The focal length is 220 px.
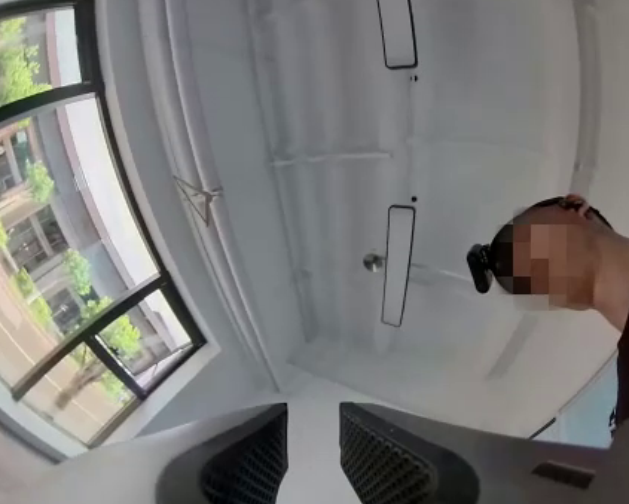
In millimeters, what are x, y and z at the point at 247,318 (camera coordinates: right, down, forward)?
(-613, 596, 1928)

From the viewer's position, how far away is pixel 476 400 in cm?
202.7

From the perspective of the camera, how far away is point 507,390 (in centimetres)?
201.8

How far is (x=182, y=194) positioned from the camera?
1519 millimetres

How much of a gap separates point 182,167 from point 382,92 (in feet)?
5.25

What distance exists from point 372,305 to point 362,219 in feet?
3.55

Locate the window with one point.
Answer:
(5, 214)

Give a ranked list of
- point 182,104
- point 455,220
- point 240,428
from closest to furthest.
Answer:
point 240,428, point 182,104, point 455,220

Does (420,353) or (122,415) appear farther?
(420,353)

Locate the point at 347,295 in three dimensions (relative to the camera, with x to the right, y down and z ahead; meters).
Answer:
(0.417, 0.541, 2.794)

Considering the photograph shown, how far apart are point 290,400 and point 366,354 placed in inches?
49.19

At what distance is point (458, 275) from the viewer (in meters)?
2.01

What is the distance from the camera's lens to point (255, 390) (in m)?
2.56

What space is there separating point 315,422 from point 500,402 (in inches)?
92.82

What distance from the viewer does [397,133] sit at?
1750 mm

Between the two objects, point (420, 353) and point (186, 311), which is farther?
point (420, 353)

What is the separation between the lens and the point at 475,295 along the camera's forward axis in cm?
197.3

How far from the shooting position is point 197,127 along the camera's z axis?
117.9 centimetres
